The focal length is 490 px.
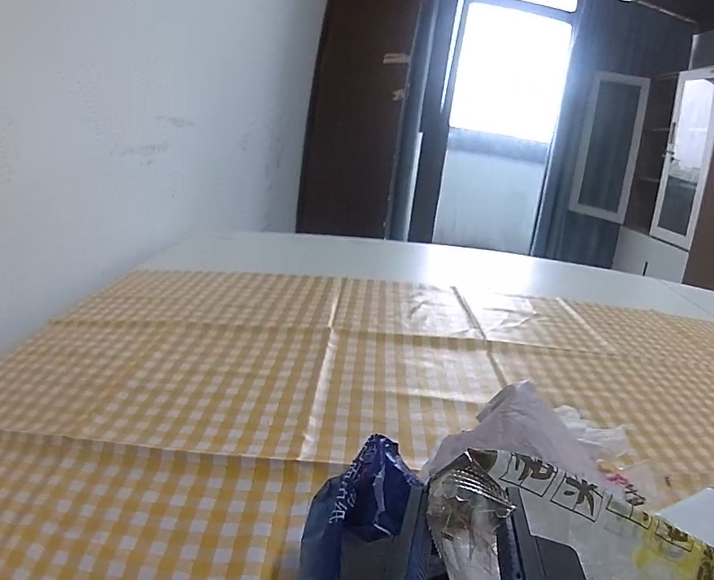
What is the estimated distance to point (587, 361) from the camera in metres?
0.56

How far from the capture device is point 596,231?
3.16 metres

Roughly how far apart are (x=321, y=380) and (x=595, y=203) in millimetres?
3147

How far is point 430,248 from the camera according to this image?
3.645 feet

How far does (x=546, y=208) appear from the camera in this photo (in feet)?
10.62

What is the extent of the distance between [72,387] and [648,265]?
9.525 feet

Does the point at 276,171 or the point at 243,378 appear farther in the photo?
the point at 276,171

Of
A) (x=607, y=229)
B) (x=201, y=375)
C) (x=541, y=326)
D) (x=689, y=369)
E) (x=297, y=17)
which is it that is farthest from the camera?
(x=607, y=229)

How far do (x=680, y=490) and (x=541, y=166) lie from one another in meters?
3.49

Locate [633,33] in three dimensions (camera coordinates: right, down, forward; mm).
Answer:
(1801, -1967, 2797)

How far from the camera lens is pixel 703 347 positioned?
2.144 ft

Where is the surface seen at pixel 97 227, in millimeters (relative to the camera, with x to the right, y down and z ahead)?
(-456, -128, 776)

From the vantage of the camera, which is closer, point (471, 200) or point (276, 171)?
point (276, 171)

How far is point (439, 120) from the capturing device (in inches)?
129.22

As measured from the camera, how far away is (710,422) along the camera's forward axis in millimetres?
419

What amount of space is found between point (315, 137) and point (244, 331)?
194.9cm

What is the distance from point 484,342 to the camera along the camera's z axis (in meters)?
0.59

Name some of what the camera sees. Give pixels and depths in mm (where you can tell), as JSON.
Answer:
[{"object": "checked cloth", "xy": [137, 435], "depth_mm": 359}, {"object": "printed clear plastic wrapper", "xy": [656, 547]}]
